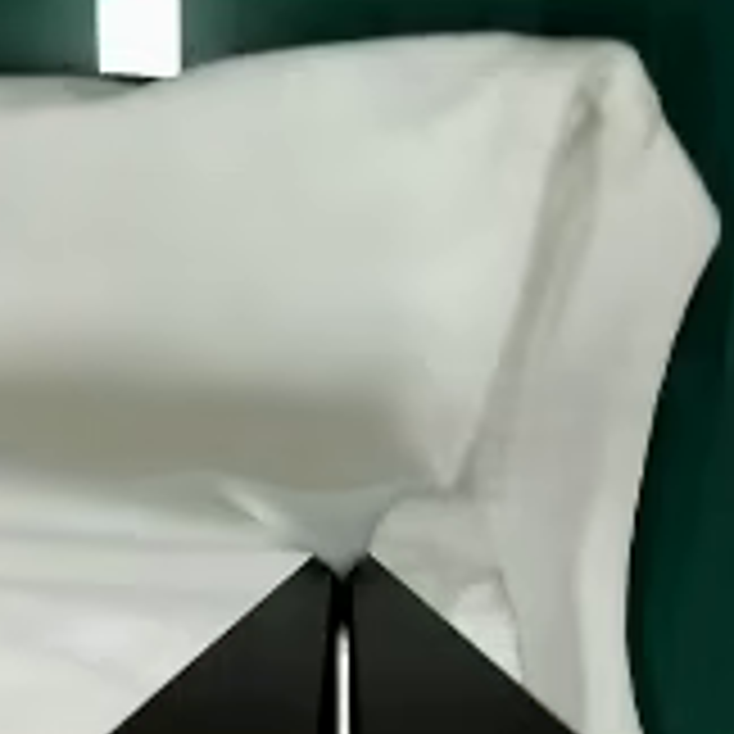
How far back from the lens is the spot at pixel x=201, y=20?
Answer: Looking through the camera, the spot at pixel x=201, y=20 is about 230 mm away.
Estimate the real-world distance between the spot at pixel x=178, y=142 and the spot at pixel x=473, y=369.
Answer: The distance of the spot at pixel x=178, y=142 from the spot at pixel x=473, y=369 is about 80 mm.
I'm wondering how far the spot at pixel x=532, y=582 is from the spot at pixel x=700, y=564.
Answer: The distance from the spot at pixel x=700, y=564 to the spot at pixel x=532, y=582 is 43 mm.
